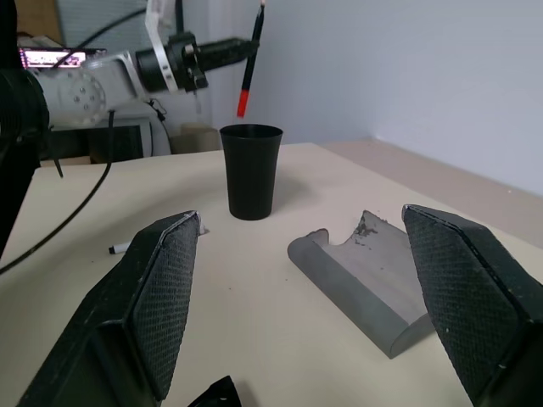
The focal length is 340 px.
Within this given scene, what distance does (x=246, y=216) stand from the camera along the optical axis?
18.01 inches

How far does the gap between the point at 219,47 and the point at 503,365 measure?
0.386 meters

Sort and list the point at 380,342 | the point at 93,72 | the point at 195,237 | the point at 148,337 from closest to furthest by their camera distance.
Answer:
the point at 148,337 → the point at 195,237 → the point at 380,342 → the point at 93,72

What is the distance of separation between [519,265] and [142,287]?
73 mm

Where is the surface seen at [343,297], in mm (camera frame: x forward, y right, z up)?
(296, 68, -83)

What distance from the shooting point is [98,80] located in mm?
345

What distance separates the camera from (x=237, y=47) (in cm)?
37.9

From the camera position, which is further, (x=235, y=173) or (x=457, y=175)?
(x=457, y=175)

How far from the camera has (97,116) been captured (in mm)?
355

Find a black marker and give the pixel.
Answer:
[249,66]

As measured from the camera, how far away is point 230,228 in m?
0.441

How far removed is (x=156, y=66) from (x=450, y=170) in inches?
23.60

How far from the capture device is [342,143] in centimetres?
83.9

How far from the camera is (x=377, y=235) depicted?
41.6 centimetres

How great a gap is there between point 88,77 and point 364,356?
0.369 meters

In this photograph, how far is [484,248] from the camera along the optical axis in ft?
0.227

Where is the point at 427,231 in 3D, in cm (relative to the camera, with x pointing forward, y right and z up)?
(8.7, 4.2, -0.7)
